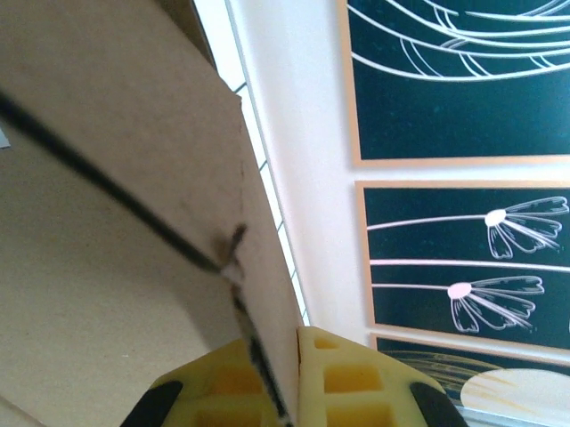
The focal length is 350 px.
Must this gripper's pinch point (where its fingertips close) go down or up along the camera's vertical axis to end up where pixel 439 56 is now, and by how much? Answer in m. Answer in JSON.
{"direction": "up", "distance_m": 0.197}

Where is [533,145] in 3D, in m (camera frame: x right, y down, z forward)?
(0.274, -0.077, 0.381)

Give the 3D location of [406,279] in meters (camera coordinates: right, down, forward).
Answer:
(0.198, 0.103, 0.564)

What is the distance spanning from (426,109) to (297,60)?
0.16m

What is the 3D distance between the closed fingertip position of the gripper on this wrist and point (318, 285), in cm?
55.3

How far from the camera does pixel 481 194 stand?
0.43 metres

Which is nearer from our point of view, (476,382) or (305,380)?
(305,380)

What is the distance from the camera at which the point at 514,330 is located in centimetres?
56.1

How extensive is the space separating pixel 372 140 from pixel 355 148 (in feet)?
0.08

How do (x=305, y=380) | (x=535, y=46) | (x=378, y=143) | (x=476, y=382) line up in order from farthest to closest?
(x=476, y=382) > (x=378, y=143) > (x=535, y=46) > (x=305, y=380)

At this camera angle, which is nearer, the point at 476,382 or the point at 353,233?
the point at 353,233

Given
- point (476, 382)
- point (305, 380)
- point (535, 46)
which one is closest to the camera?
point (305, 380)

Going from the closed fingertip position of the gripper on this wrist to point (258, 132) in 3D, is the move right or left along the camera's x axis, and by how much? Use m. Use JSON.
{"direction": "left", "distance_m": 0.032}

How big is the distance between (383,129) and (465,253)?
0.22m

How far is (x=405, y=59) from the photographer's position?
14.46 inches

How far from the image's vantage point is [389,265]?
0.56 meters

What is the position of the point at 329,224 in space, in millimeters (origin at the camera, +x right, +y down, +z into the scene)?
(70, 14, 539)

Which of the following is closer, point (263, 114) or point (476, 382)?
point (263, 114)

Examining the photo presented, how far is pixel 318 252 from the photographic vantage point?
0.58m

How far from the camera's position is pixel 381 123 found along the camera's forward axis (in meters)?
0.42

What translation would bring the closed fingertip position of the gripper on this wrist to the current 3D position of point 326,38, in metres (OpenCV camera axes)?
(0.045, -0.225, 0.284)

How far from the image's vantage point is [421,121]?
40.2 cm

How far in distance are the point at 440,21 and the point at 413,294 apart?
1.334 feet

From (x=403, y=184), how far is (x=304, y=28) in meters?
0.23

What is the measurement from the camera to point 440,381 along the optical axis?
71.0cm

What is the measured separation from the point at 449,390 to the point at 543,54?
2.151 ft

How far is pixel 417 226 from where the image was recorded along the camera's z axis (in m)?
0.49
